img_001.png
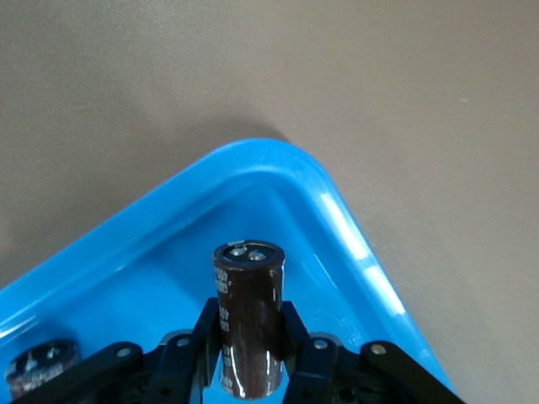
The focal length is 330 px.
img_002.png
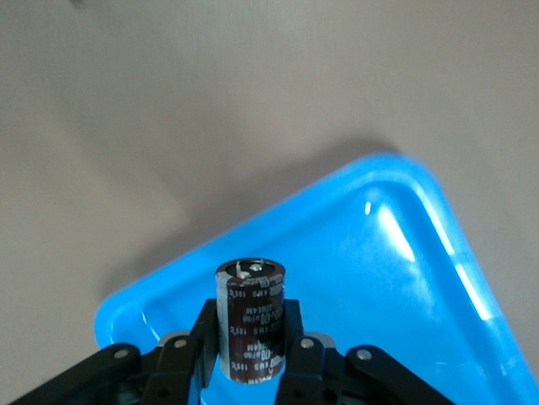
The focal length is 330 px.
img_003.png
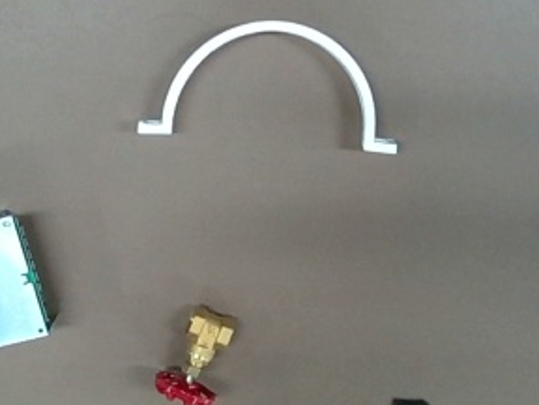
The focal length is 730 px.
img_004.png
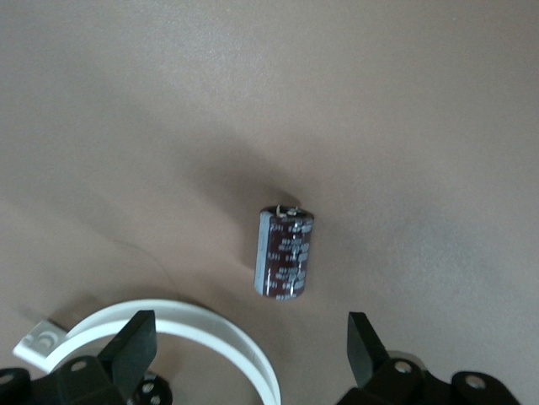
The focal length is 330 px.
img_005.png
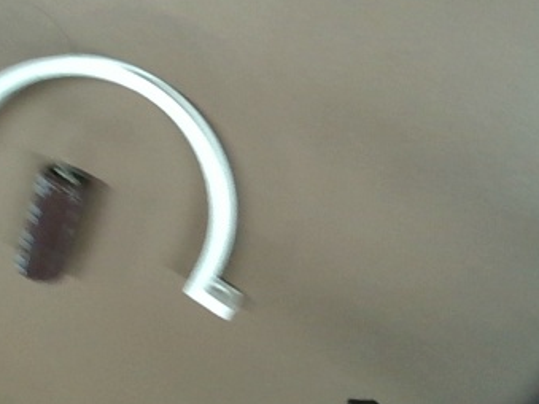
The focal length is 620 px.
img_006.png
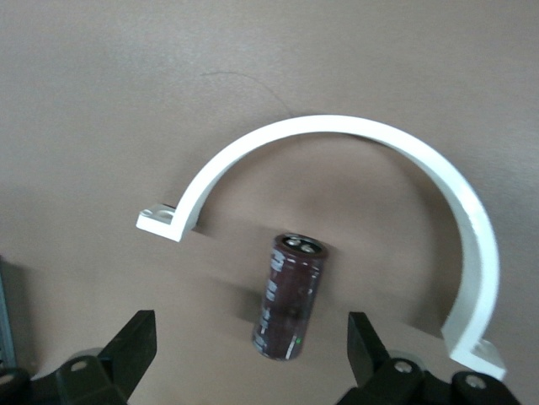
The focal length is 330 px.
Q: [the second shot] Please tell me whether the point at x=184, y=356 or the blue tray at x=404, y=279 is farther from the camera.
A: The blue tray at x=404, y=279
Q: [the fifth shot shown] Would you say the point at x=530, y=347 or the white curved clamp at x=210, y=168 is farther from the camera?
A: The point at x=530, y=347
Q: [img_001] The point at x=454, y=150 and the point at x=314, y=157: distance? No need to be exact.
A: ~3 inches
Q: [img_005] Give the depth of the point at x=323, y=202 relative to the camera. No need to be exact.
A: ~13 inches
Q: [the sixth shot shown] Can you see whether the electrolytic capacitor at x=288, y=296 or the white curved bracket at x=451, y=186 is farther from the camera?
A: The electrolytic capacitor
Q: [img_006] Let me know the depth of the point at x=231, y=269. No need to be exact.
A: ~8 inches
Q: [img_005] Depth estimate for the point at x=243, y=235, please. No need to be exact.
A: ~14 inches
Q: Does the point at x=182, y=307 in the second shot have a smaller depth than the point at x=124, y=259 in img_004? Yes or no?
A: No
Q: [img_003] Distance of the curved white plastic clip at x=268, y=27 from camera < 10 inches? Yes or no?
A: No
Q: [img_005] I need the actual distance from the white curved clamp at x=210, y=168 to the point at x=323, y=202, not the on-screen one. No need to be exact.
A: ~3 inches
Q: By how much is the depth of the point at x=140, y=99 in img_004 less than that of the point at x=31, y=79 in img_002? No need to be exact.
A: 2 inches
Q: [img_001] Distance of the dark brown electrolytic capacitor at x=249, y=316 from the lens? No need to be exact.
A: ~5 inches
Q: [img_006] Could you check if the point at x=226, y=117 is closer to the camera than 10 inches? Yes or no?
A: Yes
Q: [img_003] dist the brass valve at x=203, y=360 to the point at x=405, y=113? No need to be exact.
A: ~10 inches
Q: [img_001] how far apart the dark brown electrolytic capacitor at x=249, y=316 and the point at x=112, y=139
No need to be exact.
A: ~4 inches
